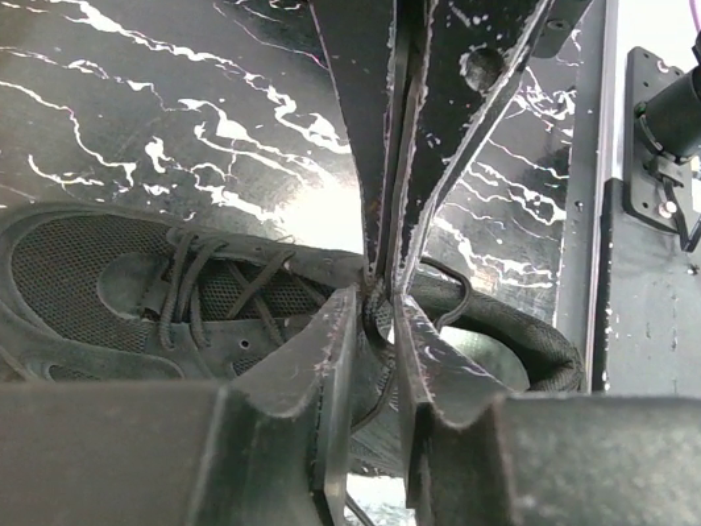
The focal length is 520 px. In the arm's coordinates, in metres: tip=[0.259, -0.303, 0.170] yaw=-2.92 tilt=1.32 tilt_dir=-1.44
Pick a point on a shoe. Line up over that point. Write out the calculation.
Shoe: at (87, 293)
Going straight down, the gripper lands at: (377, 306)
Gap right in the picture ≈ -0.093 m
Gap up in the picture ≈ 0.020 m
Picture right, in the arm's axes = (cos(yaw), sin(yaw)) = (cos(-2.92), sin(-2.92)) = (-0.976, -0.220)
Picture up, in the arm's axes = (-sin(yaw), cos(yaw)) = (0.220, -0.976)
Move = gap right · picture right + gap up · picture up = -0.093 · (-0.976, -0.220) + 0.020 · (0.220, -0.976) = (0.095, 0.001) m
Goal = tip + move = (0.259, -0.303) + (0.095, 0.001) = (0.354, -0.302) m
Distance to move = √(0.095² + 0.001²) = 0.095 m
Lined up to begin with (within 0.02 m)? 0.095 ≥ 0.02, so no
